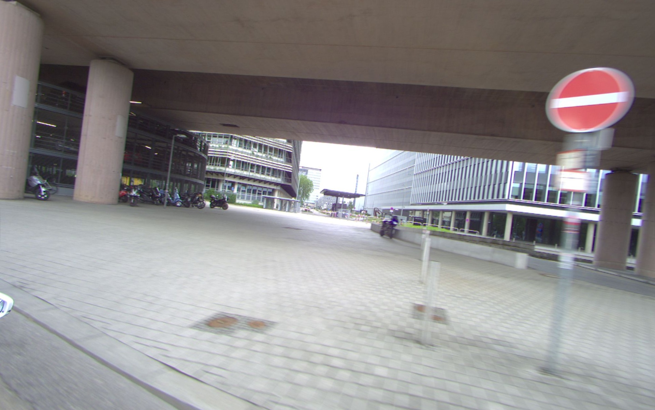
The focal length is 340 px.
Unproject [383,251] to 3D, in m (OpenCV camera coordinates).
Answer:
(1.88, 1.22, 11.54)

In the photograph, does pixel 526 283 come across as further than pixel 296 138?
No

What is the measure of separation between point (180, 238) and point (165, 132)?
21.6m

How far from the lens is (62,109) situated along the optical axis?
69.0 feet

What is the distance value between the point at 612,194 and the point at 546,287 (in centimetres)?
2444

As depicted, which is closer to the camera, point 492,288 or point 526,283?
point 492,288

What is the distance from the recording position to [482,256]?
41.3ft

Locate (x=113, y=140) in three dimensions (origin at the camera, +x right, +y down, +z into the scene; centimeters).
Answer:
(-1150, -378, 1794)

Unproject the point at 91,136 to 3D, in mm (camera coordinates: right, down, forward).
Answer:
(-12290, -3882, 17463)

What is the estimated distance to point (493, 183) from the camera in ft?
186

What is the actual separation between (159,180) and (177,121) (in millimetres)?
7572

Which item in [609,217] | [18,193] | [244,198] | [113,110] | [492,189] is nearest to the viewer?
[18,193]

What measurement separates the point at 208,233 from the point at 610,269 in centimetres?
2811

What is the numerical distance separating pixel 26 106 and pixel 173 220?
753cm

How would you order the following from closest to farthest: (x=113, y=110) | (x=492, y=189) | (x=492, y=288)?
(x=492, y=288)
(x=113, y=110)
(x=492, y=189)

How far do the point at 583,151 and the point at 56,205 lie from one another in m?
17.7

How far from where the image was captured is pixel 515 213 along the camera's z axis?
188 ft

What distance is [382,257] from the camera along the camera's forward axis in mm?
9916

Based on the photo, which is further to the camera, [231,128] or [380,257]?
[231,128]

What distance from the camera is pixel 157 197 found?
80.4ft

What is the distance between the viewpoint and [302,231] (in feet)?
51.4

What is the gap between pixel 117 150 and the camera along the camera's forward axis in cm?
1825

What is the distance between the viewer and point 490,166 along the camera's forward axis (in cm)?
5820
